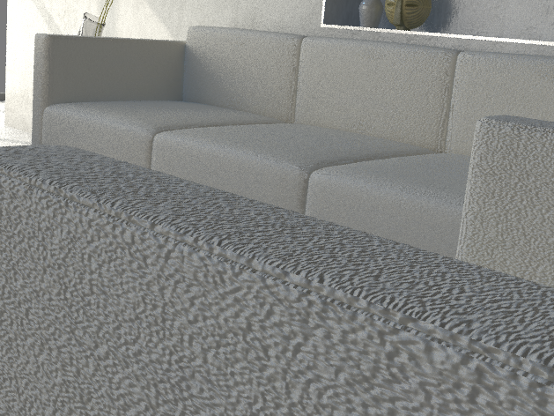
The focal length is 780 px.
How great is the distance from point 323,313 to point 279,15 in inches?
107

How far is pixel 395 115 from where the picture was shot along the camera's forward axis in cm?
234

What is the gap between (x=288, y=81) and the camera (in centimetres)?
260

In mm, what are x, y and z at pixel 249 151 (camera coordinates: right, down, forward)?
(-69, -142, 1948)

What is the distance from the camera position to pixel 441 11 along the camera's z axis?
2.70m

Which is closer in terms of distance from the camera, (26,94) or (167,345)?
(167,345)

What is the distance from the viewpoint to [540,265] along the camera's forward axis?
3.03ft

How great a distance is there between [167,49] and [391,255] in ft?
8.69

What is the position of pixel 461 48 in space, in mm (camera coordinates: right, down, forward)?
(571, -496, 2436)

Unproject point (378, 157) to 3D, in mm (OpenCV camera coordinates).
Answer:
(262, -132, 2041)

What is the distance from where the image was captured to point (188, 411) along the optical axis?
0.34 metres

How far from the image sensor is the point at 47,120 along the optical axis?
2519 mm

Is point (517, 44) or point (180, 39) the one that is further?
point (180, 39)

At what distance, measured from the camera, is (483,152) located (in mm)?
954

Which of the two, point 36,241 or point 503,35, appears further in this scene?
point 503,35

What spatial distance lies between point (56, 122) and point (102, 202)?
220 centimetres

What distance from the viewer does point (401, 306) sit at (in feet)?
0.89

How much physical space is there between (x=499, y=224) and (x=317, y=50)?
1648 mm

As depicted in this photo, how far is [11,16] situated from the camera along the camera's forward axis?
13.6 feet

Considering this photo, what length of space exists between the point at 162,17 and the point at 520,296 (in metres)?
3.22

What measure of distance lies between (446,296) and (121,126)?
206 centimetres

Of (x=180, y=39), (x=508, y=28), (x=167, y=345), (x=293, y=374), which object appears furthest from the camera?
(x=180, y=39)

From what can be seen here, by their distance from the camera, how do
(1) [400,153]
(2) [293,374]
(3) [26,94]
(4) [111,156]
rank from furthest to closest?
1. (3) [26,94]
2. (4) [111,156]
3. (1) [400,153]
4. (2) [293,374]
